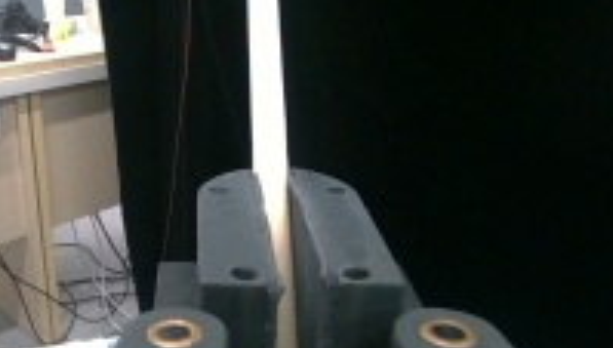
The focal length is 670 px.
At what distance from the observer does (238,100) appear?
4.463 ft

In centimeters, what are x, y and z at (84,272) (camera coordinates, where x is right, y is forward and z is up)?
(-66.7, 192.7, -29.7)

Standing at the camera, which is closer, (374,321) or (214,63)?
(374,321)

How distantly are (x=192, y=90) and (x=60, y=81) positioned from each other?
0.350m

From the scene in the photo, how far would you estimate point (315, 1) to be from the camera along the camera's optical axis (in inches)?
48.82

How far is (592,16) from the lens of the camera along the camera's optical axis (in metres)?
0.945

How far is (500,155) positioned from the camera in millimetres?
1084

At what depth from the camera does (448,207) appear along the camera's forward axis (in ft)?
3.830

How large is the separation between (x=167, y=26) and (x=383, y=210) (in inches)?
21.44

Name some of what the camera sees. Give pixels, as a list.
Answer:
- stick (263,66)

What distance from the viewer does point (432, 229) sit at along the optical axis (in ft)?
3.933

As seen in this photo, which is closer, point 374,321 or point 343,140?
point 374,321

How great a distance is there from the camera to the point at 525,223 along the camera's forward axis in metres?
1.081

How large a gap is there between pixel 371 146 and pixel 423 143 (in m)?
0.109

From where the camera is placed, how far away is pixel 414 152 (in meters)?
1.190

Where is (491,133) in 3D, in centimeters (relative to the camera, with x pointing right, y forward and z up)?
(27.8, 108.5, 6.1)

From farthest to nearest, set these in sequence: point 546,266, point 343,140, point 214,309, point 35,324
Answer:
point 35,324 > point 343,140 > point 546,266 > point 214,309

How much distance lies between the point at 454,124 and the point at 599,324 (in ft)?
1.191
